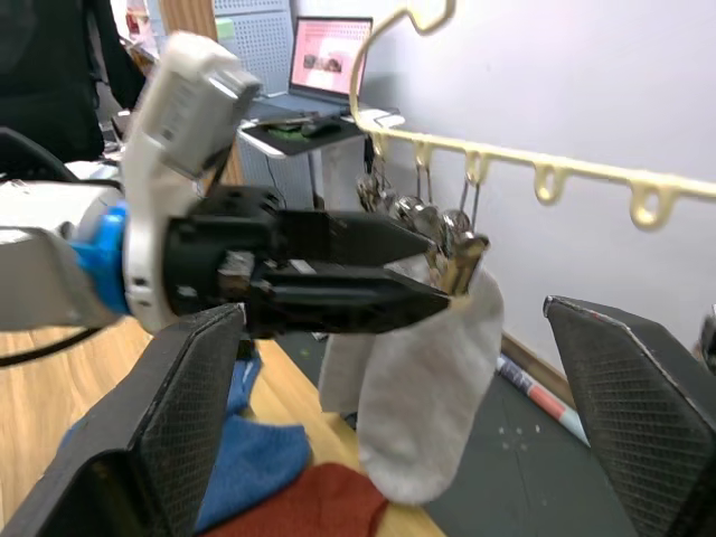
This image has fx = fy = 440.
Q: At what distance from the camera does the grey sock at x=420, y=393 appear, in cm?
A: 28.1
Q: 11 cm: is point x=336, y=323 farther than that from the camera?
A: Yes.
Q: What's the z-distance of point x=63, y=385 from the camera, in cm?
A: 41.3
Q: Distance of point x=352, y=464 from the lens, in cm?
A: 33.6
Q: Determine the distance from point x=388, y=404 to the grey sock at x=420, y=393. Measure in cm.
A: 2.3
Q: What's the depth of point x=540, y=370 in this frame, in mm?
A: 1094
